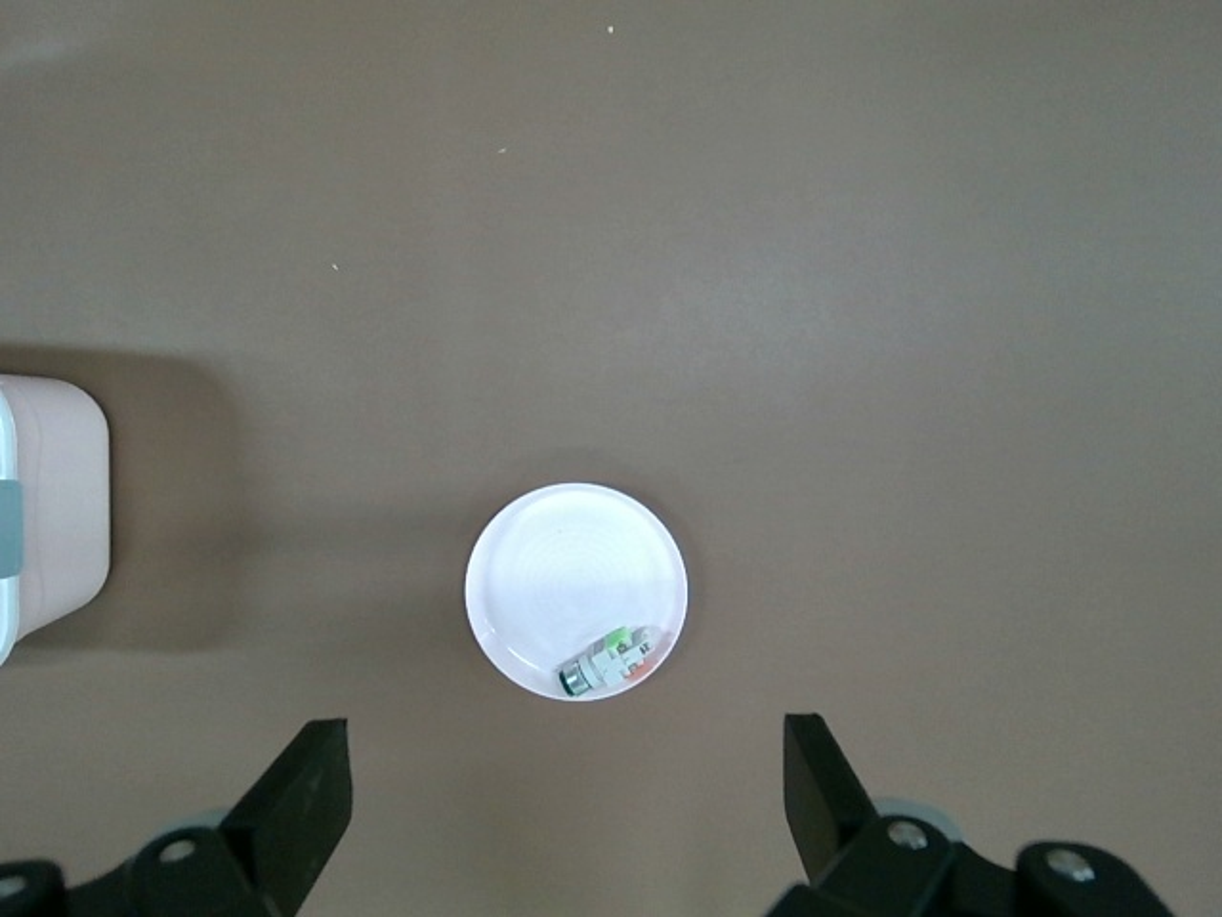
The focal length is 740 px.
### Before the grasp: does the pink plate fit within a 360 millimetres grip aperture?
yes

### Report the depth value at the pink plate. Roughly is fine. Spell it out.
six hundred twenty-nine millimetres

